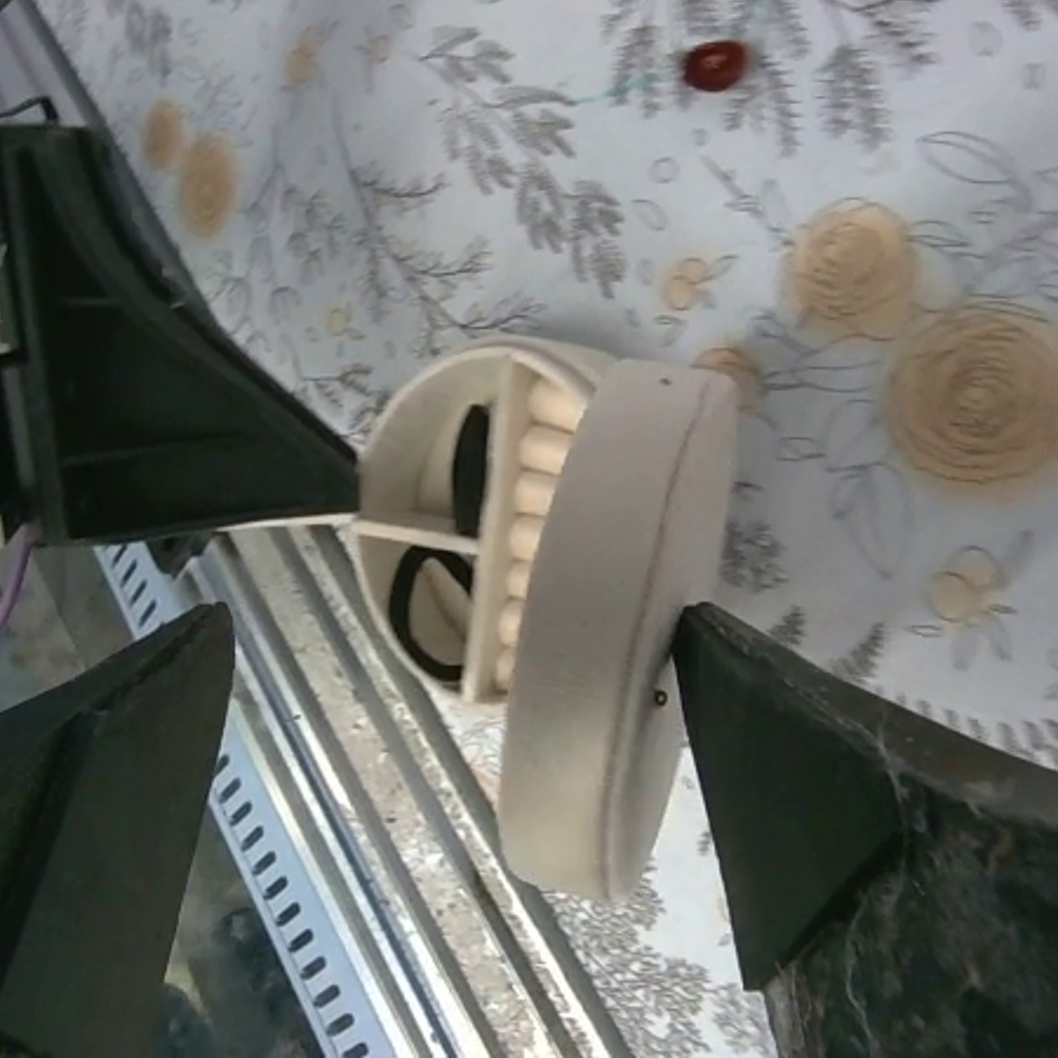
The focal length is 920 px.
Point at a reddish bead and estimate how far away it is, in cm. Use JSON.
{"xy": [715, 64], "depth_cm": 22.0}
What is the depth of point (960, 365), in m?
0.20
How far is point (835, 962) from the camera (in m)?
0.09
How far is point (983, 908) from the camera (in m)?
0.06
